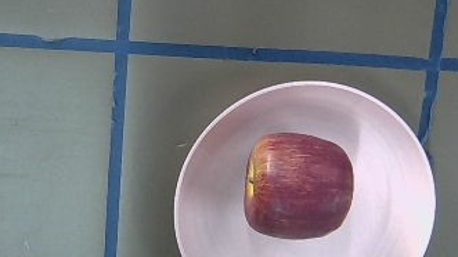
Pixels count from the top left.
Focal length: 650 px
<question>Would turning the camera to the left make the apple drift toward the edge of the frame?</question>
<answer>Yes</answer>
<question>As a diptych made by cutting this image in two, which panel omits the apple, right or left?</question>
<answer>Left</answer>
